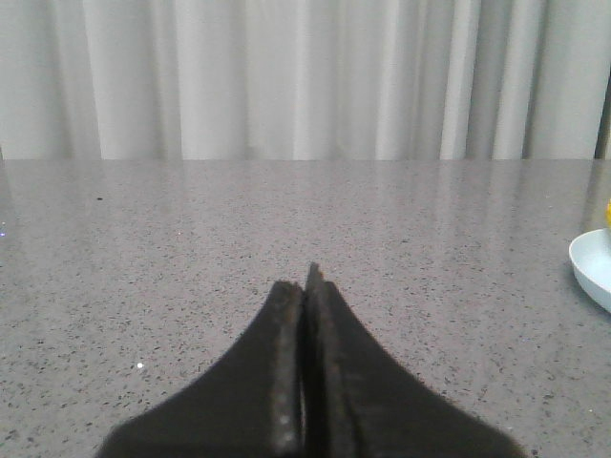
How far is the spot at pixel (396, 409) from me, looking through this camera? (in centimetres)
6.6 cm
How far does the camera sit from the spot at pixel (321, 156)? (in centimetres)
74.0 cm
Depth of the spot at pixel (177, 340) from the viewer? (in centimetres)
28.3 cm
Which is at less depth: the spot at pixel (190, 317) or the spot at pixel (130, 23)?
the spot at pixel (190, 317)
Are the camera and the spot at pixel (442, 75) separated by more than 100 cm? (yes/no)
no
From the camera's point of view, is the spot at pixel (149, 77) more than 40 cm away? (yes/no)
yes
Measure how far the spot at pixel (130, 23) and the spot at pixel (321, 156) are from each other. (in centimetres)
33.6 cm
